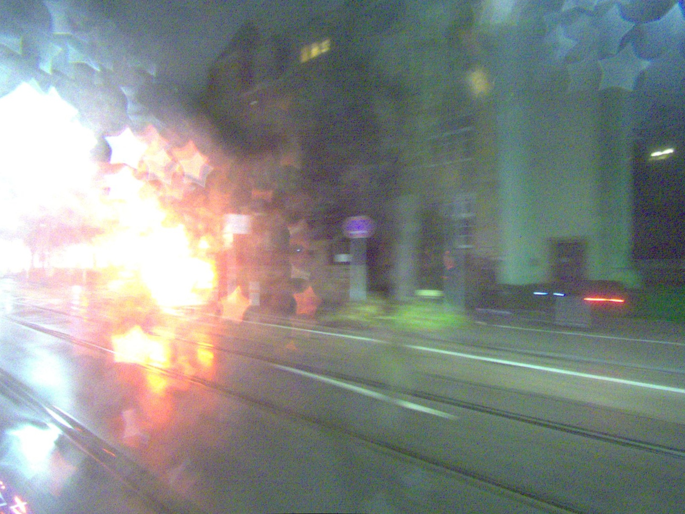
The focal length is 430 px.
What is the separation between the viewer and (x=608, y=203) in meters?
24.0

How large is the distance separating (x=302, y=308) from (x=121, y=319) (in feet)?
20.3

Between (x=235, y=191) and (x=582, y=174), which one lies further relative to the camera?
(x=235, y=191)

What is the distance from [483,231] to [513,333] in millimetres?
10566

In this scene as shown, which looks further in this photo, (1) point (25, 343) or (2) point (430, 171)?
(2) point (430, 171)

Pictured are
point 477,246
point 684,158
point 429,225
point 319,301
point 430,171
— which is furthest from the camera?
point 684,158

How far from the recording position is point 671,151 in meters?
31.0

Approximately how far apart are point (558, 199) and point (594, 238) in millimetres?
2630

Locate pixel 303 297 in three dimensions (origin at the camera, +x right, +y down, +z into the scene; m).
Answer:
(-1.71, 1.70, 18.63)

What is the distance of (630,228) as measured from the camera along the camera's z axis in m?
28.3

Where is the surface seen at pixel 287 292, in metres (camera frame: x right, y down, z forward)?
(-2.52, 1.56, 19.29)

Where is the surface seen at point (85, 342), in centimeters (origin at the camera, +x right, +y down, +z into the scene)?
(-2246, 727, 3623)

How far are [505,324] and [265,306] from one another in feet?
29.8

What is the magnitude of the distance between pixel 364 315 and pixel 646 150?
31.2 metres

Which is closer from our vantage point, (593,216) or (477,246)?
(477,246)

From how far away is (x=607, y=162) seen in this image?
948 inches

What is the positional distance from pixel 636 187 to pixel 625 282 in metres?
10.7

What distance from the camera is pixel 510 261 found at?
2042 cm

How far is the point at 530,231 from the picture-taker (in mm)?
22820

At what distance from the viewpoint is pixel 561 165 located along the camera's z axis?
23177 mm

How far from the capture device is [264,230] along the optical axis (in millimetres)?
26426

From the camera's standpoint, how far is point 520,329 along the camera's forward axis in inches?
408

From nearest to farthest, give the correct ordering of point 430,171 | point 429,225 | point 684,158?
point 429,225 < point 430,171 < point 684,158
